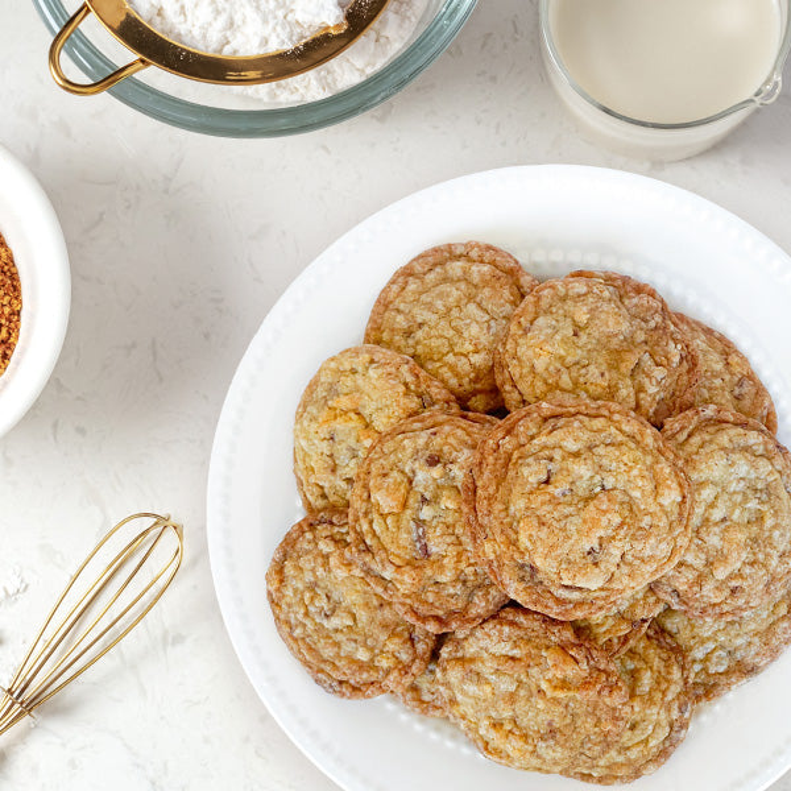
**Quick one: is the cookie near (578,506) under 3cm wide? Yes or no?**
no

